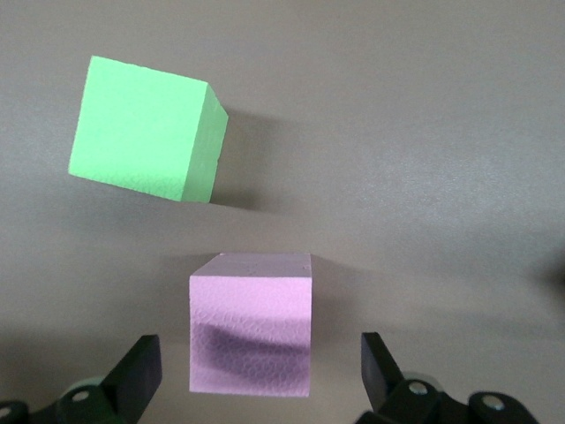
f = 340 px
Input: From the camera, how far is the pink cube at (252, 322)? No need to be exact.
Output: It's roughly 7 in from the lens.
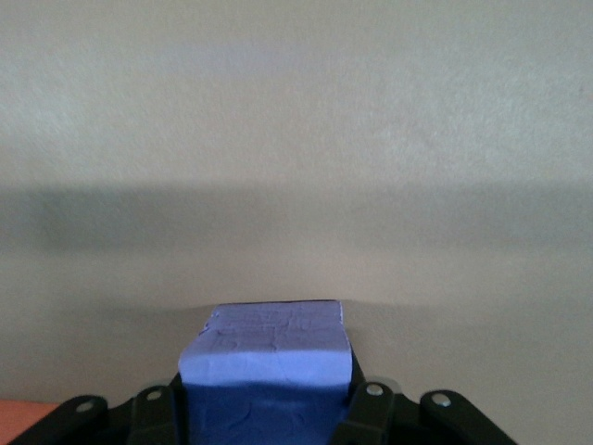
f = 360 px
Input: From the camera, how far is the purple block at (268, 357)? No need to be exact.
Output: It's roughly 5 in from the lens.
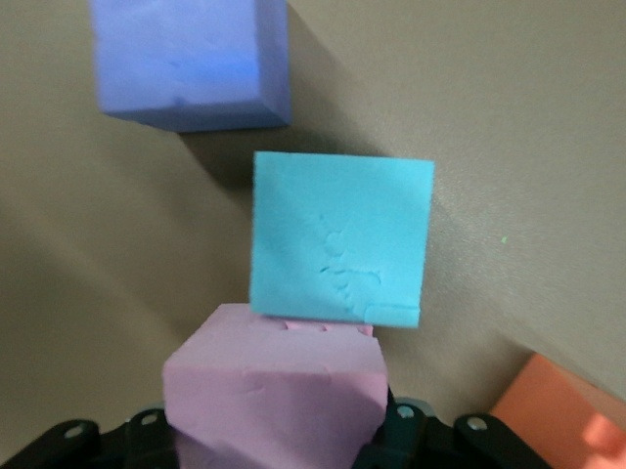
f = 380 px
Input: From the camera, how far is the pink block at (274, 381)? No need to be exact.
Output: It's roughly 4 in from the lens.
